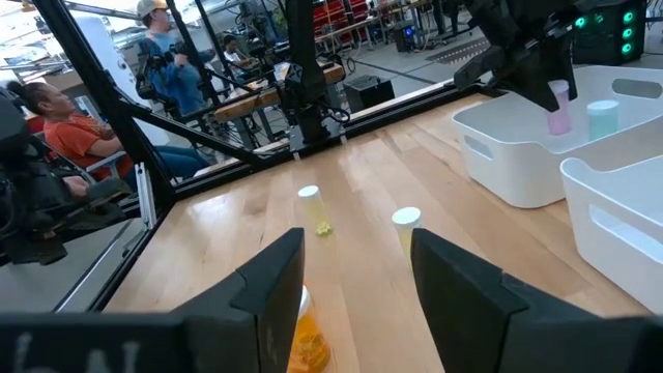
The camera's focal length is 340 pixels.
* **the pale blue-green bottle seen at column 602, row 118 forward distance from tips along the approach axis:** 24.9 cm
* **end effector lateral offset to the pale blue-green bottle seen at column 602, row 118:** Right by 26.6 cm
